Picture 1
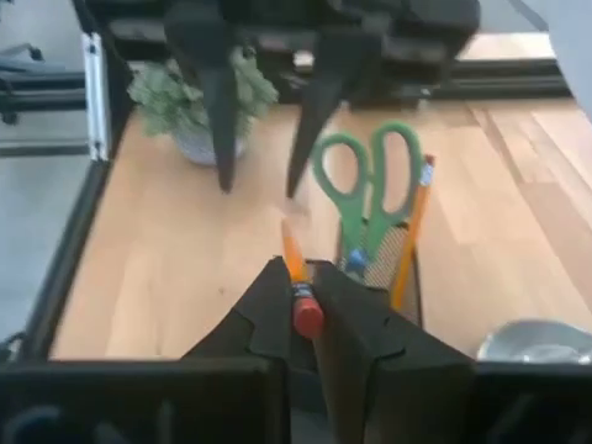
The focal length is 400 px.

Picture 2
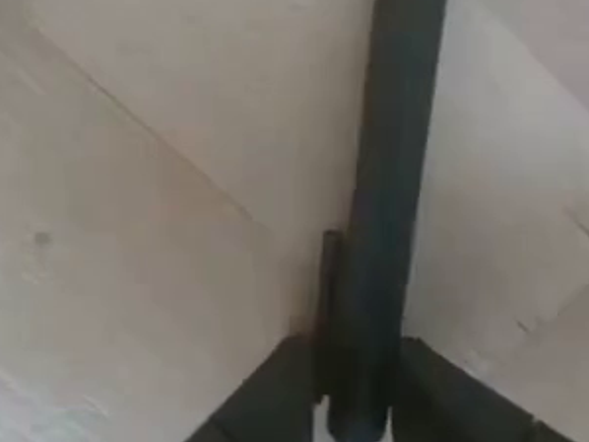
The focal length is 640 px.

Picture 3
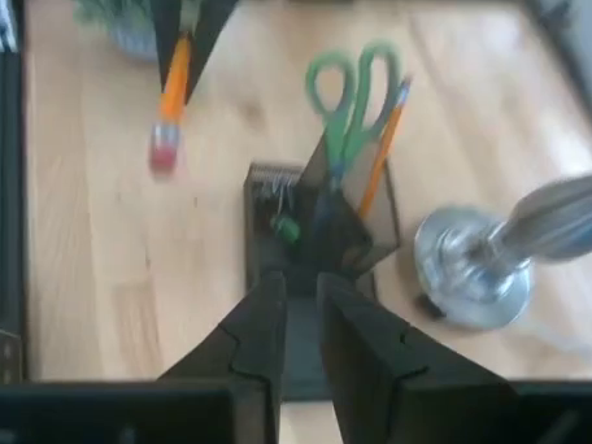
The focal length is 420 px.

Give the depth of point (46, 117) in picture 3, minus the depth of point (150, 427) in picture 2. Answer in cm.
29.7
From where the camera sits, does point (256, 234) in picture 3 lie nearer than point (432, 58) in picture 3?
Yep.
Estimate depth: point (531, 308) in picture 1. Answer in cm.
37.5
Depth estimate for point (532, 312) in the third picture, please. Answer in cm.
45.5
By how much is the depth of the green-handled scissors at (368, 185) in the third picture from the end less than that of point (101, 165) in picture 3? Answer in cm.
9.5
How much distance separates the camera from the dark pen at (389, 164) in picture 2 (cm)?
8.6
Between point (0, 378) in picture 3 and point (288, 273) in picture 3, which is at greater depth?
point (288, 273) in picture 3
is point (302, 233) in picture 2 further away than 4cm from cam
Yep.
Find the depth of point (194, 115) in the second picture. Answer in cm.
8.6
